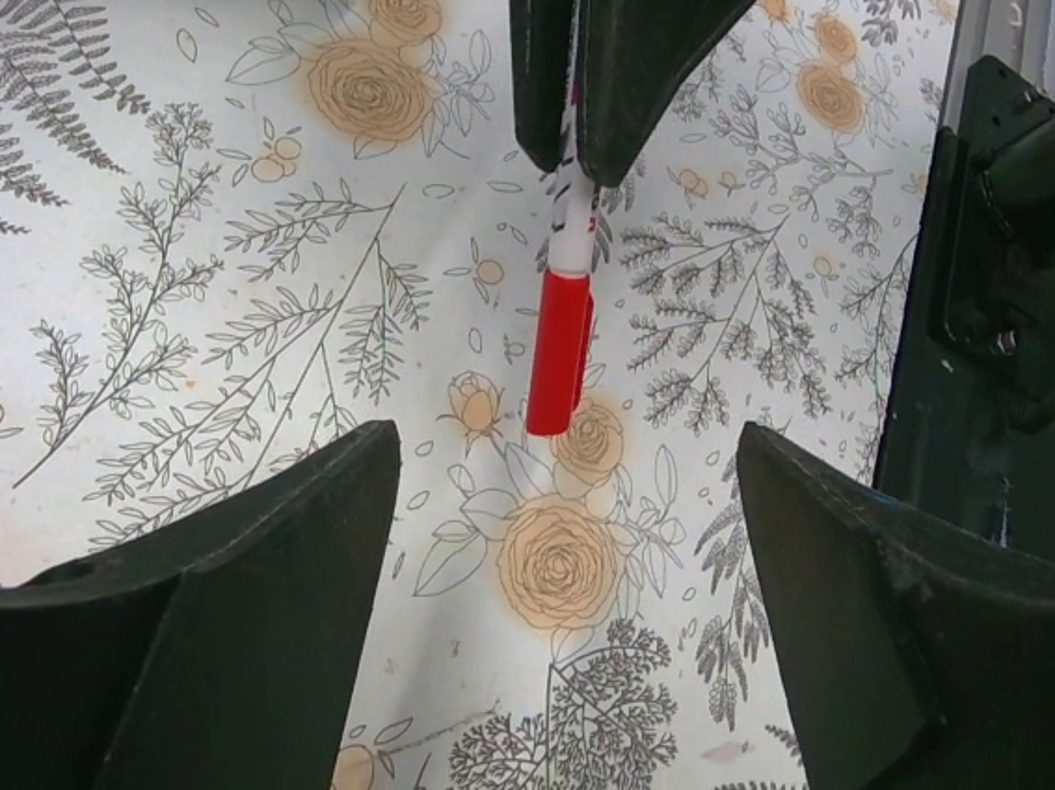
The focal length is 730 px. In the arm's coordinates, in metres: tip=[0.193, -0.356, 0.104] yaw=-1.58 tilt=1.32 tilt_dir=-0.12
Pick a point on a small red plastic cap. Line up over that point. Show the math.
Small red plastic cap: at (566, 305)
Spot straight below the gripper: (463, 511)
Offset right in the picture: about 0.002 m
Offset up in the picture: about 0.033 m
Picture right, in the arm's axes = (cos(yaw), sin(yaw)) = (cos(-1.58), sin(-1.58)) = (-0.009, -1.000)
Picture up, in the arm's axes = (-sin(yaw), cos(yaw)) = (1.000, -0.009)
Move = offset right * picture right + offset up * picture up = 0.002 * (-0.009, -1.000) + 0.033 * (1.000, -0.009) = (0.033, -0.002) m
Goal = tip + move = (0.193, -0.356) + (0.033, -0.002) = (0.226, -0.358) m
Length of the move = sqrt(0.033^2 + (-0.002)^2) = 0.033 m
Lined up before the move (within 0.02 m)? 0.033 >= 0.02, so no
